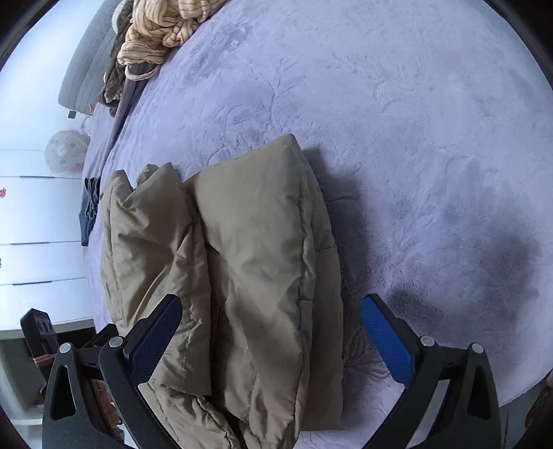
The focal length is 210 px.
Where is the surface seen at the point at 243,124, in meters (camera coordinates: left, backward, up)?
(0.031, -0.213, 0.125)

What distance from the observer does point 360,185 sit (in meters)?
0.149

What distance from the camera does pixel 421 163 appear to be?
0.121 m

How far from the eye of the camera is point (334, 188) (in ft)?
0.528

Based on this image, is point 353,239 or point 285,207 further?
point 353,239

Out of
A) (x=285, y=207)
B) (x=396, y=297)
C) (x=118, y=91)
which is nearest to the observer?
(x=285, y=207)

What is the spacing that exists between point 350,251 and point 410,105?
13.2 cm

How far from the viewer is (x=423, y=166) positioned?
0.121 metres

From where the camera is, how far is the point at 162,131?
0.330m

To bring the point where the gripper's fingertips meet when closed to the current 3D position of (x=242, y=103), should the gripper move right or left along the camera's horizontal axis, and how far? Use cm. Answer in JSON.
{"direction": "left", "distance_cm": 3.4}

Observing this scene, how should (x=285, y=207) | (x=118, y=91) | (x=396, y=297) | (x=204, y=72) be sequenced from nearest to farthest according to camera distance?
(x=285, y=207), (x=396, y=297), (x=204, y=72), (x=118, y=91)

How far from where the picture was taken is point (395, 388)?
125mm

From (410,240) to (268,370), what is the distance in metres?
0.128

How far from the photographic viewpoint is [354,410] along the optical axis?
5.62 inches

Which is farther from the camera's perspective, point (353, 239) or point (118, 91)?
point (118, 91)

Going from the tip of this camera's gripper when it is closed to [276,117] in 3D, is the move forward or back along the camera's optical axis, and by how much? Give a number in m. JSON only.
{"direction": "forward", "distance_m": 0.059}

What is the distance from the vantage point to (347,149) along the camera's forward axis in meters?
0.152

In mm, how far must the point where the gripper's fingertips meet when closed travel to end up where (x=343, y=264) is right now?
64

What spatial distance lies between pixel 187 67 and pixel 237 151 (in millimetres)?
278

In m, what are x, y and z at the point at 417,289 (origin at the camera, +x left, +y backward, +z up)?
(-0.108, -0.126, -0.039)

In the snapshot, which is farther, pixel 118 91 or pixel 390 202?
pixel 118 91

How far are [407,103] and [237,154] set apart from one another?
0.575 ft

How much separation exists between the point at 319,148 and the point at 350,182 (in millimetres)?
40

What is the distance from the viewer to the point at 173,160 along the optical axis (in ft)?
0.970

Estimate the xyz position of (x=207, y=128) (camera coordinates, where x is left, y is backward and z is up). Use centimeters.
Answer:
(8.5, -24.9, 14.4)

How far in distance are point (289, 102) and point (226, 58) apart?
17.0 cm

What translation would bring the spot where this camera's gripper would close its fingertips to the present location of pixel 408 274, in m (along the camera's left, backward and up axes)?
(-0.099, -0.001, 0.009)
